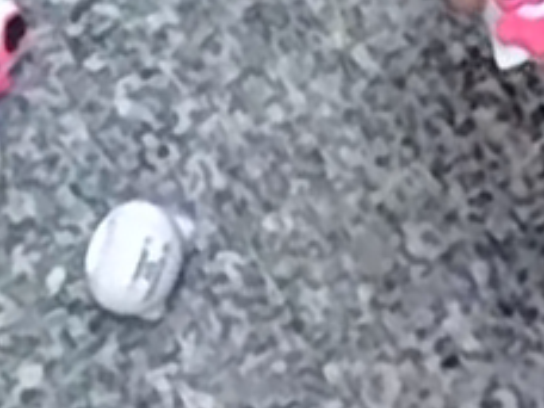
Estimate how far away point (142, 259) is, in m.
0.382
